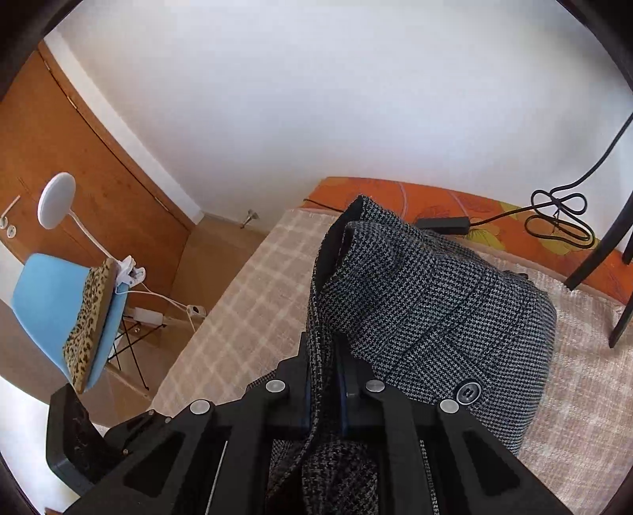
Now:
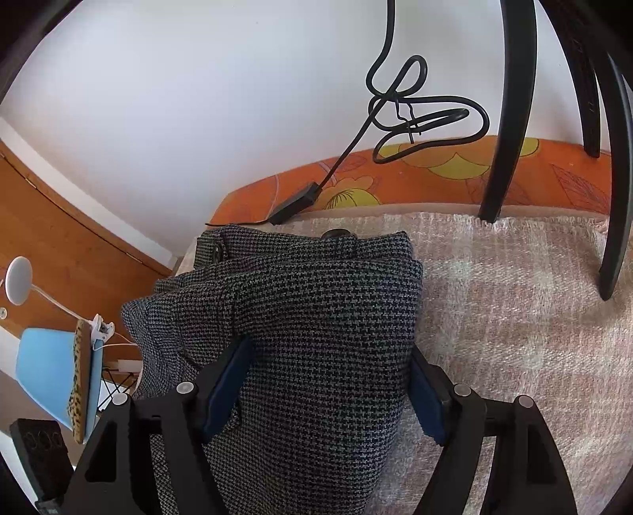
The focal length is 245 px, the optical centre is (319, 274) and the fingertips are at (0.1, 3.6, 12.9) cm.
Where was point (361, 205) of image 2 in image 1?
[492, 246]
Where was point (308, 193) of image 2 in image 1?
[467, 226]
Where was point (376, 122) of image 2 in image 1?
[536, 209]
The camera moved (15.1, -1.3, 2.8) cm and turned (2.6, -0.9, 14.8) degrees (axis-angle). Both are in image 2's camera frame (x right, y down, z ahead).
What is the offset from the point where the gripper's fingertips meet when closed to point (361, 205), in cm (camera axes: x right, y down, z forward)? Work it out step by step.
Match in image 1: (492, 246)
Lens distortion: too large to triangulate
Estimated depth ≈ 19.4 cm
Right of the camera ≈ 3.4 cm
Down from the camera ≈ -5.7 cm
From the fingertips = (right, down, depth) - fingertips = (3.4, -5.7, 19.4) - (0.1, 3.6, 12.9) = (3.3, -9.3, 6.5) cm
Between the fingers? no
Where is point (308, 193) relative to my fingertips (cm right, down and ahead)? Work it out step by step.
Match in image 1: (467, 226)
Lens distortion: too large to triangulate
Estimated depth ≈ 20.0 cm
Right of the camera ≈ -0.9 cm
Down from the camera ≈ -6.9 cm
From the fingertips = (right, down, depth) - fingertips = (-0.9, -6.9, 20.0) - (0.1, 3.6, 12.9) = (-1.0, -10.5, 7.1) cm
Between the fingers? no
